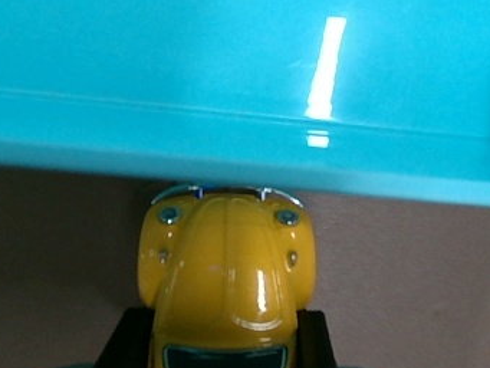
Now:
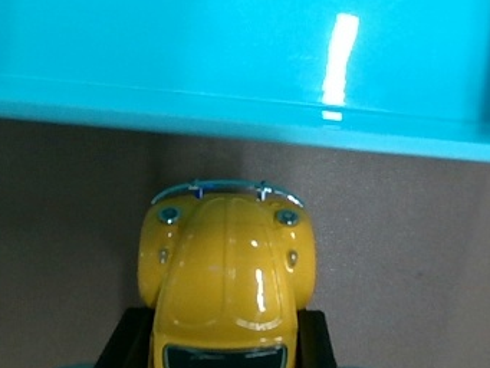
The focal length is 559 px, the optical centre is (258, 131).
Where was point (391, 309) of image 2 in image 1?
[404, 353]
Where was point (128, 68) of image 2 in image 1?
[101, 77]
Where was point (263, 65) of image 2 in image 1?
[260, 74]
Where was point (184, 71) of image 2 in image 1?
[167, 80]
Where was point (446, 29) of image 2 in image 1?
[468, 34]
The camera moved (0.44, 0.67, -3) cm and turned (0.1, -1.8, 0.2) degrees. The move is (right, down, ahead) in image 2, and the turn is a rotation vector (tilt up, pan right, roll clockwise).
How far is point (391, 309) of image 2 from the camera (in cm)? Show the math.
Match in image 1: (404, 353)
Lens distortion: small
Corrected for the turn = (404, 353) rotated by (-0.1, 1.8, -0.2) degrees = (424, 356)
Shift in y = 356 - 309 = 47 px
Pixels from centre = 356 - 131 = 225 px
Depth = (focal length * move down - pixels from centre * move ahead) / shift = (559 * 0.67 - 225 * (-3)) / 47 = (374.53 - (-675)) / 47 = 1049.53 / 47 = 22.3 cm
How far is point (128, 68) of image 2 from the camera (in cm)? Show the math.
Match in image 1: (101, 77)
Lens distortion: small
Corrected for the turn = (101, 77) rotated by (-0.1, 1.8, -0.2) degrees = (120, 79)
Shift in y = 79 - 68 = 11 px
Pixels from centre = 79 - 131 = -52 px
Depth = (focal length * move down - pixels from centre * move ahead) / shift = (559 * 0.67 - (-52) * (-3)) / 11 = (374.53 - 156) / 11 = 218.53 / 11 = 19.9 cm
